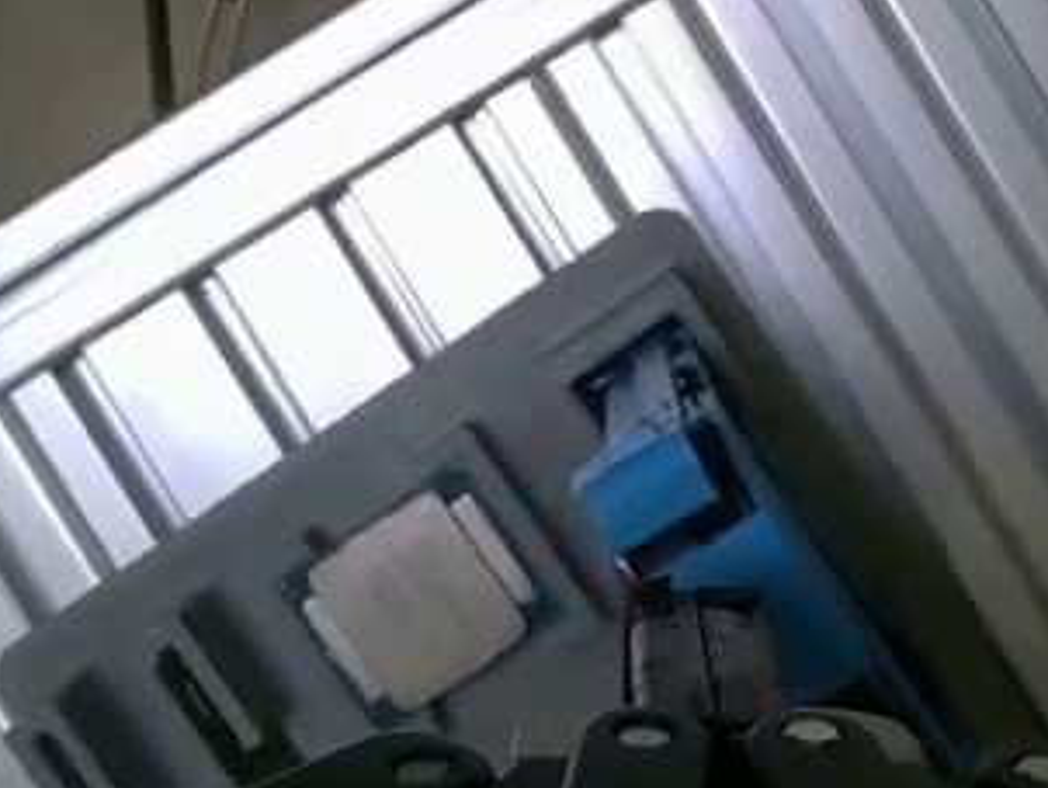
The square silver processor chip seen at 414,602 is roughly 5.0 cm across.
